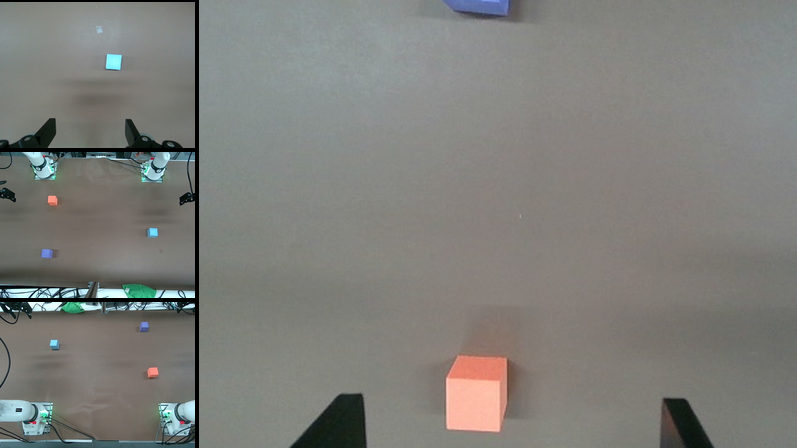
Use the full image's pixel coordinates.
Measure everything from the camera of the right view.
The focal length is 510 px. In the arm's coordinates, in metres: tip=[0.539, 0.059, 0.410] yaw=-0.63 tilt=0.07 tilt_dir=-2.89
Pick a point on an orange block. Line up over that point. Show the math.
Orange block: pixel (476, 394)
Where the gripper would land: (554, 214)
Error right in the image ≈ -0.086 m
Error up in the image ≈ -0.190 m
Image right, in the arm's axes = (cos(yaw), sin(yaw)) = (cos(-0.63), sin(-0.63)) = (0.808, -0.589)
Image up, in the arm's axes = (-sin(yaw), cos(yaw)) = (0.589, 0.808)
Move = error right * image right + error up * image up = -0.086 * (0.808, -0.589) + (-0.190) * (0.589, 0.808) = (-0.181, -0.103) m
New position = tip + move = (0.539, 0.059) + (-0.181, -0.103) = (0.358, -0.044) m
Distance to move = sqrt((-0.181)^2 + (-0.103)^2) = 0.208 m
Already lined up (within 0.02 m)? 0.208 >= 0.02, so no
